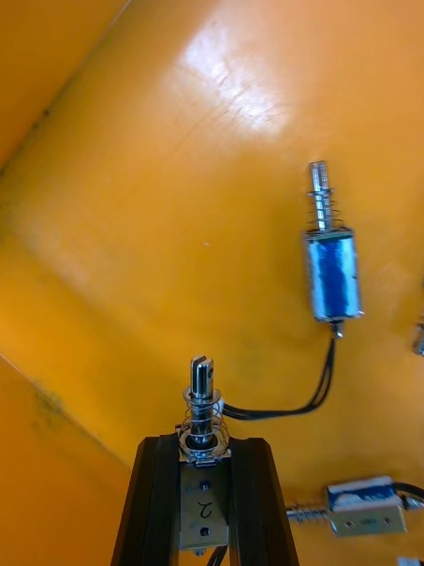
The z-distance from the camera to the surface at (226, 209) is 133 mm.
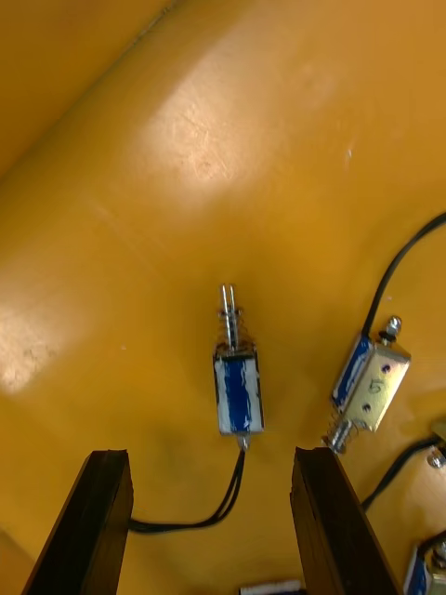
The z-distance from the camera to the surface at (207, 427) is 145 mm.
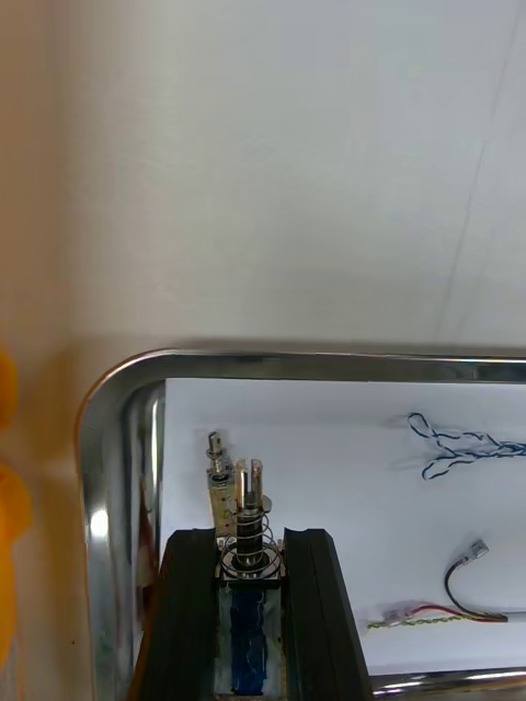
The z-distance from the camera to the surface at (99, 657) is 201 mm.
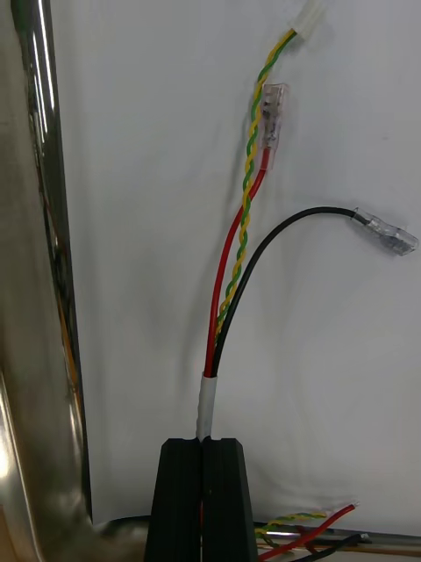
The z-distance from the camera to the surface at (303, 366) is 129 mm.
